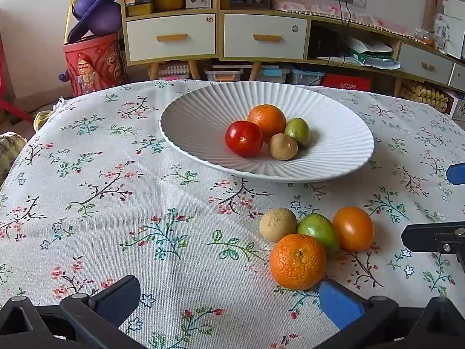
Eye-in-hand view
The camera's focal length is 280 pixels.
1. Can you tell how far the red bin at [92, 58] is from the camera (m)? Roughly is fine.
roughly 0.94 m
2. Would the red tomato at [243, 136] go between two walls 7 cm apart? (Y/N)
Y
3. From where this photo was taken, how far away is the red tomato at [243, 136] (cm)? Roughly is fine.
roughly 25 cm
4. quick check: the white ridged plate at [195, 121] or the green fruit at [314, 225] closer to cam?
the green fruit
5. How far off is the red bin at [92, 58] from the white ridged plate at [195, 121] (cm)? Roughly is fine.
roughly 102 cm
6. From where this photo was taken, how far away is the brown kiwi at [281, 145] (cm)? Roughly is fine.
roughly 25 cm
